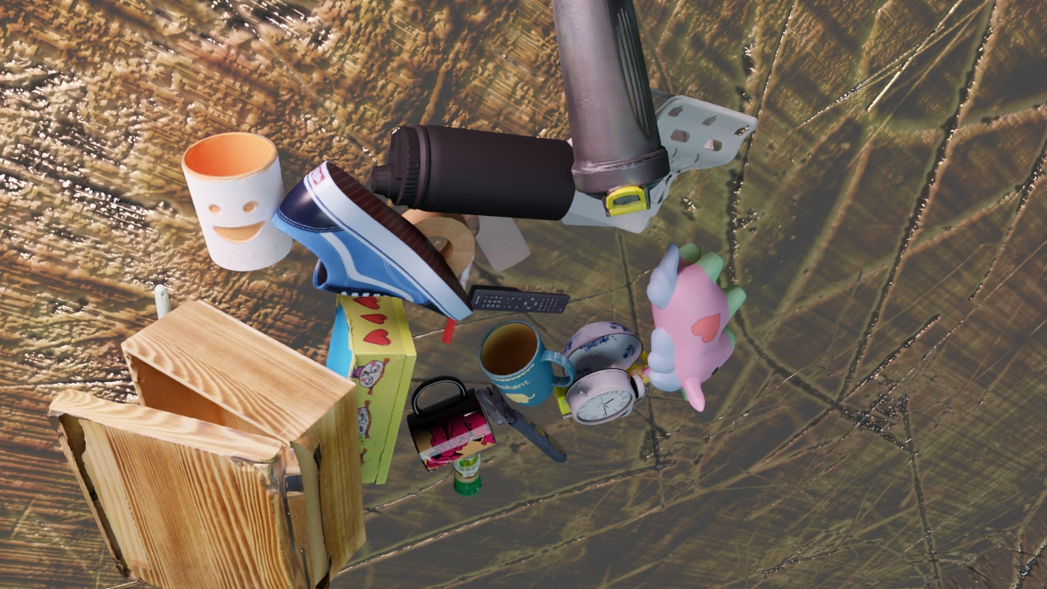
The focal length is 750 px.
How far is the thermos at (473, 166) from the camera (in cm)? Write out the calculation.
Edges: (374, 166), (576, 189)
Physical size parallel to the image plane ≈ 20.7 cm
Size in the image = √((576 − 374)² + (189 − 166)²) = 203 px
Distance = focal length × physical size ÷ size in the image = 750 × 20.7 ÷ 203 = 76.5 cm
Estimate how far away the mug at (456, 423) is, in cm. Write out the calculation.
Edges: (428, 379), (462, 459)
Physical size parallel to the image plane ≈ 11.6 cm
Size in the image = √((462 − 428)² + (459 − 379)²) = 87 px
Distance = focal length × physical size ÷ size in the image = 750 × 11.6 ÷ 87 = 100.0 cm
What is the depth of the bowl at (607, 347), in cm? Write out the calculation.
Edges: (563, 355), (640, 340)
Physical size parallel to the image plane ≈ 10.6 cm
Size in the image = √((640 − 563)² + (355 − 340)²) = 78 px
Distance = focal length × physical size ÷ size in the image = 750 × 10.6 ÷ 78 = 101.9 cm
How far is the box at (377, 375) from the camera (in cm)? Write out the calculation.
Edges: (395, 297), (364, 484)
Physical size parallel to the image plane ≈ 22.3 cm
Size in the image = √((395 − 364)² + (484 − 297)²) = 190 px
Distance = focal length × physical size ÷ size in the image = 750 × 22.3 ÷ 190 = 88.0 cm
